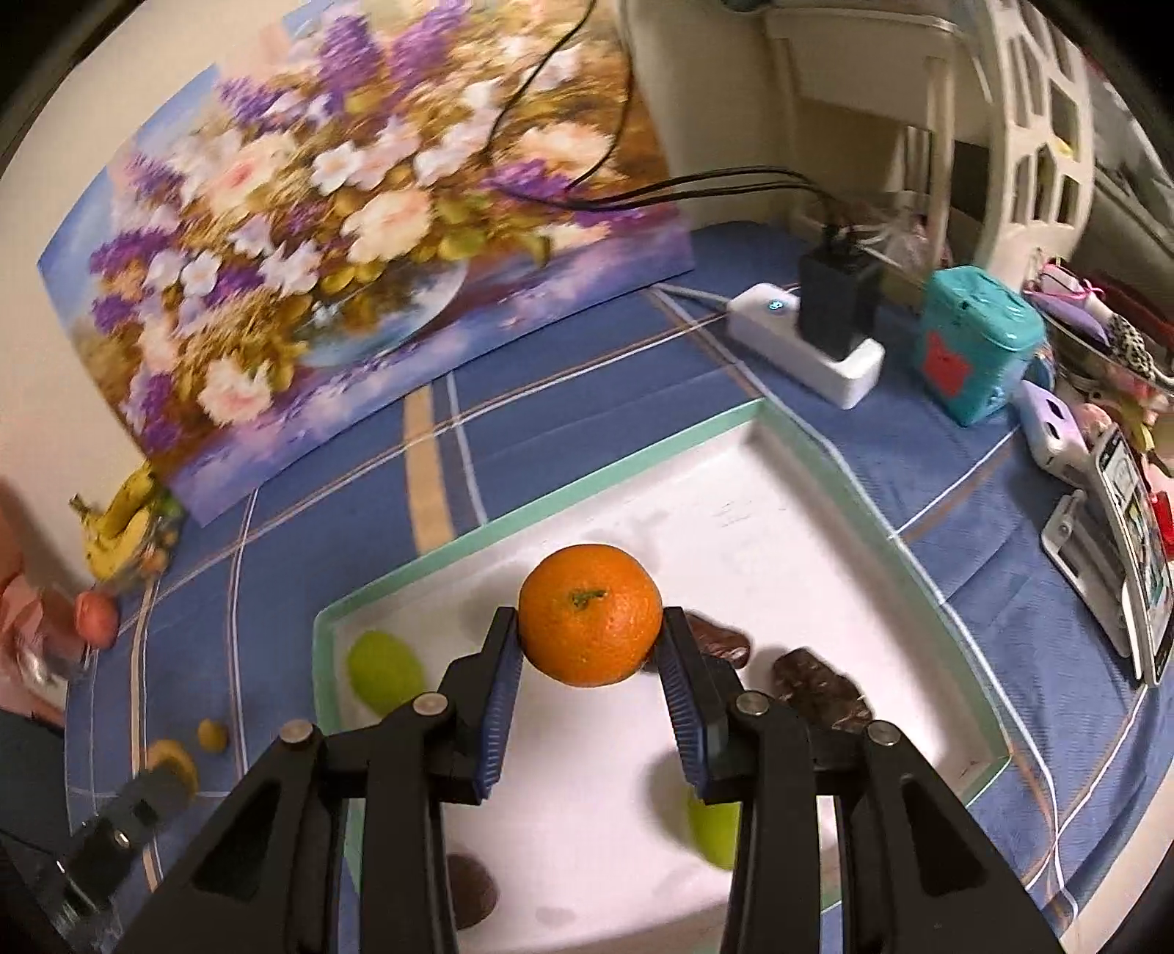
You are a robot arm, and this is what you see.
### Where in 3D space is the black charger, relative to the camera? Use the camera axes x right, y up, z backward and give the answer in meters.
0.140, 0.128, -0.197

